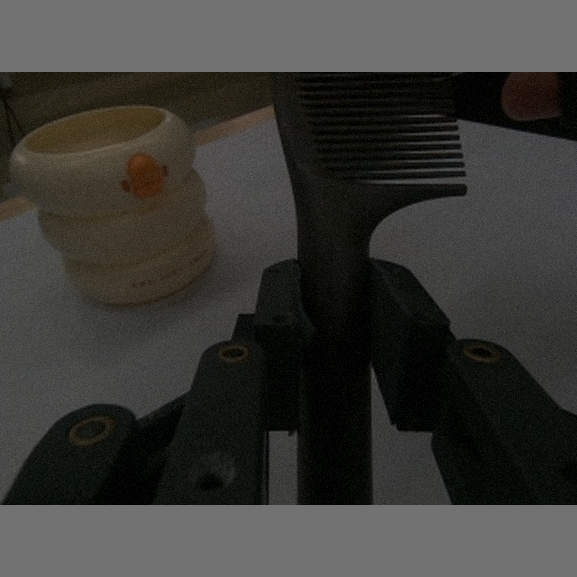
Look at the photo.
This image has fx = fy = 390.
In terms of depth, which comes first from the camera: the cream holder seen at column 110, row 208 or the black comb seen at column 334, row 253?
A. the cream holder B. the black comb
B
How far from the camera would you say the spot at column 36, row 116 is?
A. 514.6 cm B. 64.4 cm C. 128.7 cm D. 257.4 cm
C
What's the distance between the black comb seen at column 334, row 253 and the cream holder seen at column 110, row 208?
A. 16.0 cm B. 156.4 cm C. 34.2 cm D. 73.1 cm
A
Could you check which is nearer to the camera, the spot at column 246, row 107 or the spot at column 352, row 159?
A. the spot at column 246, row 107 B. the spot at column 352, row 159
B
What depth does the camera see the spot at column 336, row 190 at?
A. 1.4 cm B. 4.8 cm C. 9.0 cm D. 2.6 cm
C
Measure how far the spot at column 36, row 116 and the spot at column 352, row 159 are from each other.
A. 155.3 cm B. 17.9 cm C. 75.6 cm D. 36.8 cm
A
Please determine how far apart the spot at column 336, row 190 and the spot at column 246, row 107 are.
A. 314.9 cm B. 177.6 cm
B
